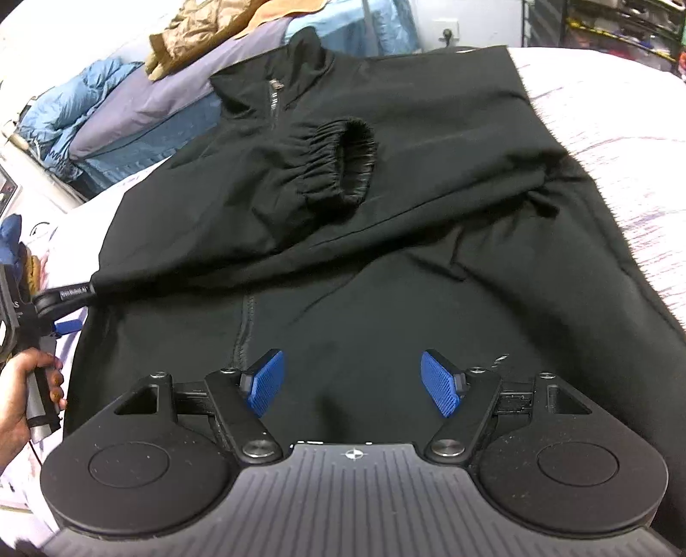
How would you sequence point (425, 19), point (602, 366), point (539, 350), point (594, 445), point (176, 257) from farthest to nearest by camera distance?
point (425, 19)
point (176, 257)
point (539, 350)
point (602, 366)
point (594, 445)

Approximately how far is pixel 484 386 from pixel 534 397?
15 mm

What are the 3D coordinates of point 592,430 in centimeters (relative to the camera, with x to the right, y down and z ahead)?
(5.4, 3.4, 4.9)

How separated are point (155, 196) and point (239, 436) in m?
0.410

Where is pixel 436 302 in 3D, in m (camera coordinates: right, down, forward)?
(0.055, 0.016, 0.197)

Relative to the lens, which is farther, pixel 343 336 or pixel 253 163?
pixel 253 163

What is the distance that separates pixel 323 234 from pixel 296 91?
244 millimetres

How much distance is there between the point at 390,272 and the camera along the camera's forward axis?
0.726 feet

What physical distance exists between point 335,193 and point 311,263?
0.057 m

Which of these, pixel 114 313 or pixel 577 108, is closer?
pixel 577 108

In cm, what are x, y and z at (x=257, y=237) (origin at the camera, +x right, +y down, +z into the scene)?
(-7.7, -3.4, 26.0)

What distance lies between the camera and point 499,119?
0.738ft

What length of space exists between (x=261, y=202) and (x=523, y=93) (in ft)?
0.825

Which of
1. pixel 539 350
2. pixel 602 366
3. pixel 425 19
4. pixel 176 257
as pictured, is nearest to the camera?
pixel 602 366

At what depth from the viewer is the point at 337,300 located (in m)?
0.228

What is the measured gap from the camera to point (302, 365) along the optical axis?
214 millimetres

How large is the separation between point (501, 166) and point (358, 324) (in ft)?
0.475

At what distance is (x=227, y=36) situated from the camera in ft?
2.269

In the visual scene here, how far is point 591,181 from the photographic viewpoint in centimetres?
17.1

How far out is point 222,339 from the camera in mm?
253

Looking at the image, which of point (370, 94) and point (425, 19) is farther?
point (425, 19)

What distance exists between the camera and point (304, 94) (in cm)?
36.8

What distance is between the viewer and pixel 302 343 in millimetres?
223
